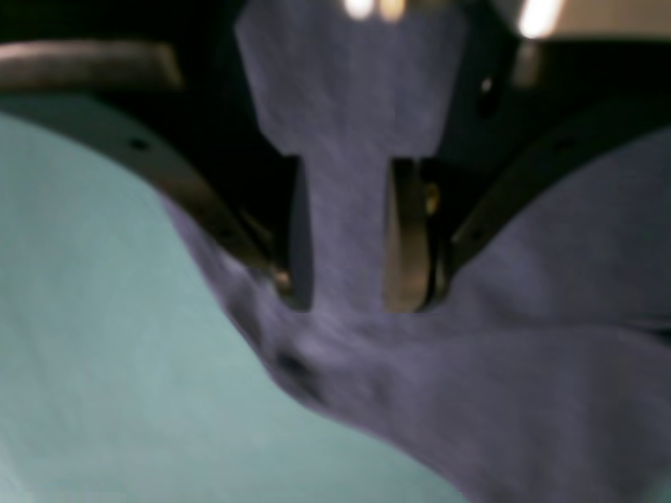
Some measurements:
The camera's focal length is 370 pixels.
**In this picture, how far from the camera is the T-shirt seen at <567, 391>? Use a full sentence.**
Seen from the camera, the T-shirt seen at <567, 391> lies at a depth of 187 millimetres.

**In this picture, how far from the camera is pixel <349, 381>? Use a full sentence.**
Seen from the camera, pixel <349, 381> lies at a depth of 201 millimetres.

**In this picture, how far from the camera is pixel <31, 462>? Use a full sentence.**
Seen from the camera, pixel <31, 462> lies at a depth of 252 millimetres.

